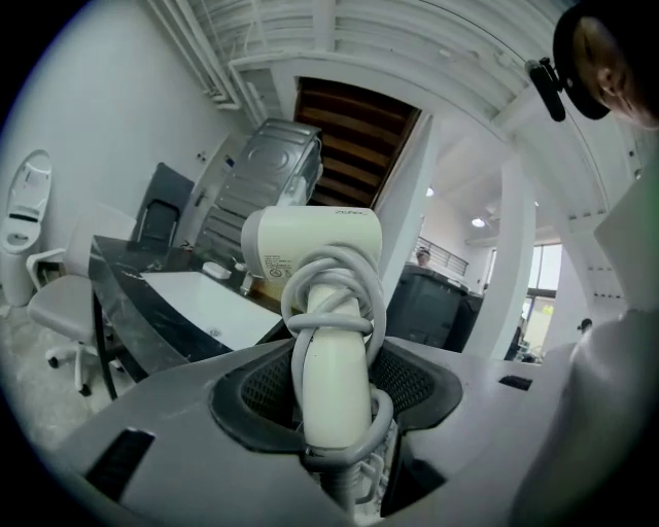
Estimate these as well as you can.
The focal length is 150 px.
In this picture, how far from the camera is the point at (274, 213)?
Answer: Approx. 0.113 meters.
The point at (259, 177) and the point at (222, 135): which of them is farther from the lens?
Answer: The point at (222, 135).
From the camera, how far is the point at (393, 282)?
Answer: Approx. 0.883 meters.
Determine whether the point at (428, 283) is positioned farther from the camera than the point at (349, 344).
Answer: Yep.
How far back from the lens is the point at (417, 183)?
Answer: Approx. 0.899 meters.
